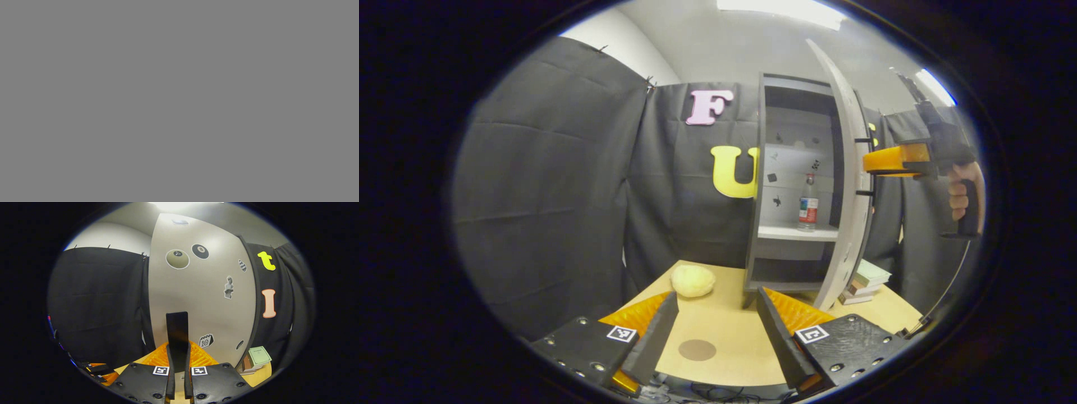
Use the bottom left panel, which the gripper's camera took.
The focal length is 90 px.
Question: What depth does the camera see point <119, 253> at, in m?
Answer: 0.865 metres

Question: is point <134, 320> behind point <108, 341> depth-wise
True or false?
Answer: true

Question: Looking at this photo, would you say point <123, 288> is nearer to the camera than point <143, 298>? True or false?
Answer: true

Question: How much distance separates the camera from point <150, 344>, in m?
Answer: 1.249 metres

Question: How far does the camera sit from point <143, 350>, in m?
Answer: 1.148 metres

